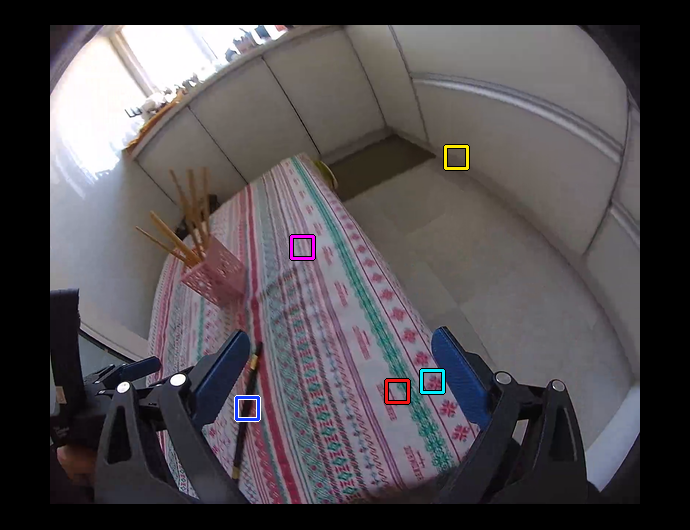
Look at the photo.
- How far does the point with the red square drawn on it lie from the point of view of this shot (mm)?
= 191
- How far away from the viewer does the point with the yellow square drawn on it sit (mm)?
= 695
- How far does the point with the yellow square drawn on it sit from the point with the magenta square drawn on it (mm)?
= 704
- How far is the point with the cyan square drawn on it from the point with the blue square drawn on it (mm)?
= 229
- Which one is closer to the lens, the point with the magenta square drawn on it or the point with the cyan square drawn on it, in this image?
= point with the cyan square drawn on it
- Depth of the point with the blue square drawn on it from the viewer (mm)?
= 239
